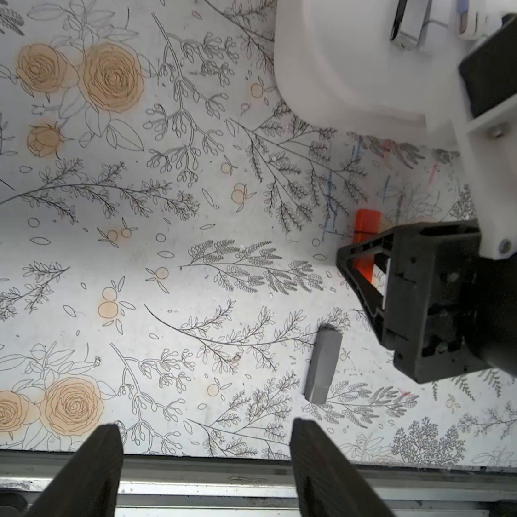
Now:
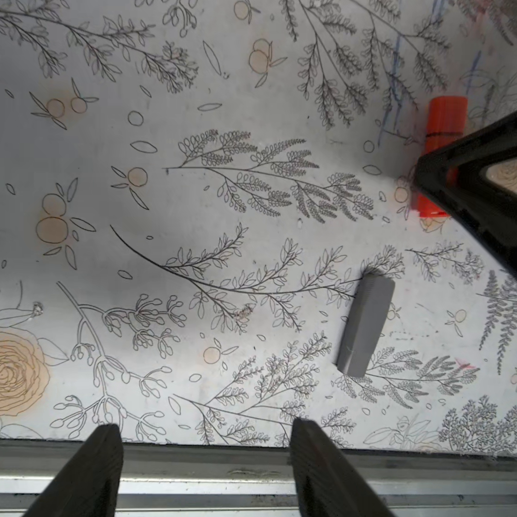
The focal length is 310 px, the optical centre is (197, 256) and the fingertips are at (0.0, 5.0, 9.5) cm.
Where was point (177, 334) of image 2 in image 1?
[189, 375]
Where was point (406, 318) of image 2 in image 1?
[355, 358]
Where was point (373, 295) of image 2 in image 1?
[326, 343]
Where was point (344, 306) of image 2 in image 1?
[307, 352]
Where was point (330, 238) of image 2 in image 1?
[293, 304]
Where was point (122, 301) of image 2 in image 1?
[151, 354]
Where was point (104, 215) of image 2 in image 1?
[140, 298]
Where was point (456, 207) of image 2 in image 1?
[356, 287]
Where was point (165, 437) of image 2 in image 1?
[181, 451]
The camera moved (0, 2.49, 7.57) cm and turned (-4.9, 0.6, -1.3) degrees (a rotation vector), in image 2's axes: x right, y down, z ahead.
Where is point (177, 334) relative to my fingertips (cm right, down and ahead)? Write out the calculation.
Match in image 1: (189, 375)
Lens distortion: small, but non-square pixels can throw off triangulation
Depth by eye ≈ 15.5 cm
Right of the camera ≈ -1.0 cm
Down from the camera ≈ 3.7 cm
From the fingertips = (right, down, depth) - fingertips = (-1.0, 3.7, 15.5) - (0.0, 5.0, 9.5) = (-1.0, -1.3, 6.0) cm
If I closed now, would that point be between the fingertips? no
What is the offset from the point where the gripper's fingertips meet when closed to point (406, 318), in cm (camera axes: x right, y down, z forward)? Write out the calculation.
Match in image 1: (355, 358)
Lens distortion: small
Corrected for the turn = (355, 358) rotated by (4.9, -0.6, 1.3) degrees = (345, 332)
Parallax in x = 345 - 406 = -61 px
Pixels from centre = 345 - 197 = 148 px
Depth = (focal length × move right - pixels from centre × move ahead) / parallax = (310 × 0 - 148 × 7.57) / (-61) = (0 - 1120.36) / (-61) = -1120.36 / (-61) = 18.4 cm
Right of the camera ≈ 12.5 cm
Down from the camera ≈ 3.5 cm
From the fingertips = (right, down, depth) - fingertips = (12.5, 3.5, 18.4) - (0.0, 5.0, 9.5) = (12.5, -1.5, 8.9) cm
If I closed now, would that point be between the fingertips? no
